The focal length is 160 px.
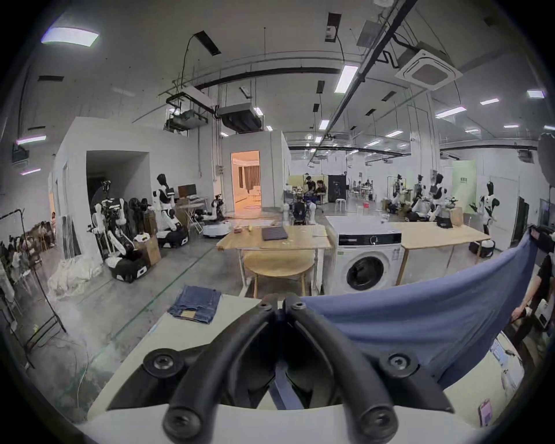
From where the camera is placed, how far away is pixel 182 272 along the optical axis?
214.7cm

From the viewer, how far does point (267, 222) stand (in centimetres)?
455.3

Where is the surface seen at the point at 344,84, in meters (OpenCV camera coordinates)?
(1.463, -3.035, 2.582)

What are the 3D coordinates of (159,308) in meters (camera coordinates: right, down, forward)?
(-1.325, 0.964, 1.362)

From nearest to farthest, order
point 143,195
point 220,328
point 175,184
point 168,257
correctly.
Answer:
1. point 220,328
2. point 168,257
3. point 143,195
4. point 175,184

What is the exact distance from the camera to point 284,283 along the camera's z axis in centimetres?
192.0

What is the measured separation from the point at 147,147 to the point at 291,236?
4532 millimetres

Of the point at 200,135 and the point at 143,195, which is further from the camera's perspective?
the point at 200,135

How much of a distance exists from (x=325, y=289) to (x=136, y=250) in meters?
2.738

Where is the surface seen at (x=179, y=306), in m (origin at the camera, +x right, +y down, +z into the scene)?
(-0.545, 0.467, 0.734)

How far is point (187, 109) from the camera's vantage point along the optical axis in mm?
3922

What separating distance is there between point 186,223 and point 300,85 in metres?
6.524

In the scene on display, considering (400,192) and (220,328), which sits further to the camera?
(400,192)

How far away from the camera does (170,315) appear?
68.8 cm

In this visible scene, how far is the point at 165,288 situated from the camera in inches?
68.60

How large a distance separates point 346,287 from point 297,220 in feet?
4.867

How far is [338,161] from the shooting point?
23.563ft

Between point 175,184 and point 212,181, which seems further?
point 212,181

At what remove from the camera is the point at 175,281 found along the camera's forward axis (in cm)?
189.8

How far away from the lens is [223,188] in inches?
239.83

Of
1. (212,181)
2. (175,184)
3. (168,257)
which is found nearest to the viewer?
(168,257)

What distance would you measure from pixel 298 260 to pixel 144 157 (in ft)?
15.587

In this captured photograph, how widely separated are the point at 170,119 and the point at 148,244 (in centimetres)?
418.4
